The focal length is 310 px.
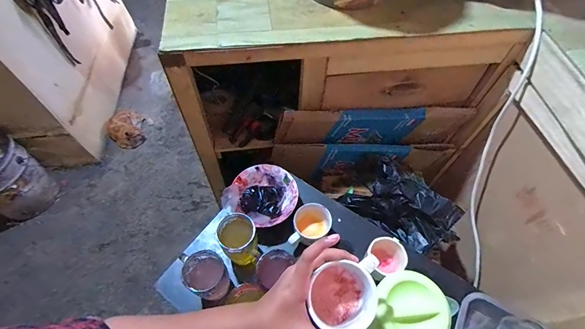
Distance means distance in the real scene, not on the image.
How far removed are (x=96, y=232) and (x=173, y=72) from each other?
1.371 meters

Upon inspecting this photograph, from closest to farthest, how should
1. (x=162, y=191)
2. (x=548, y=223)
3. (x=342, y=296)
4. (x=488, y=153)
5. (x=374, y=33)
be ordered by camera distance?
(x=342, y=296) → (x=374, y=33) → (x=548, y=223) → (x=488, y=153) → (x=162, y=191)

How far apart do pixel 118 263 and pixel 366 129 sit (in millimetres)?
1323

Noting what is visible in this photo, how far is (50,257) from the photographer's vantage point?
1.581 meters

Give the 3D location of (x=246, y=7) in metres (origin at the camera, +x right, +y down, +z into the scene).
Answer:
(-0.100, -0.346, 0.687)

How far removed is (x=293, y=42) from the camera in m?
0.633

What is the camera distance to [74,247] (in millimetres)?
1594

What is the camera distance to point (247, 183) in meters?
0.760

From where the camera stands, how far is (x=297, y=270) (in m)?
0.363

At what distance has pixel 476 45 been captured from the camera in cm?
69.2

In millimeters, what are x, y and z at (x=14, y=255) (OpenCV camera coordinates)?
(-1422, 467, 1601)

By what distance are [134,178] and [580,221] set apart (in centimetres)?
187.0

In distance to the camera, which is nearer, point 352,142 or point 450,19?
point 450,19

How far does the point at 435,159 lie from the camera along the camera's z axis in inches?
36.81

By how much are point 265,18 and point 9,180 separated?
1496mm

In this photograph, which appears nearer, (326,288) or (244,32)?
(326,288)

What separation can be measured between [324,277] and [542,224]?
608 millimetres

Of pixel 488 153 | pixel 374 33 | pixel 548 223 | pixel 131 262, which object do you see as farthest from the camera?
pixel 131 262

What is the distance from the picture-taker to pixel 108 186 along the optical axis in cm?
175.8

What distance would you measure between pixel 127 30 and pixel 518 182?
8.110ft

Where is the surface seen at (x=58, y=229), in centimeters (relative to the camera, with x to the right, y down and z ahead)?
(-124.8, 34.4, 166.4)

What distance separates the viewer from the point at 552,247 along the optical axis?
74.5 cm

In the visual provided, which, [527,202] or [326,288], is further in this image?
[527,202]
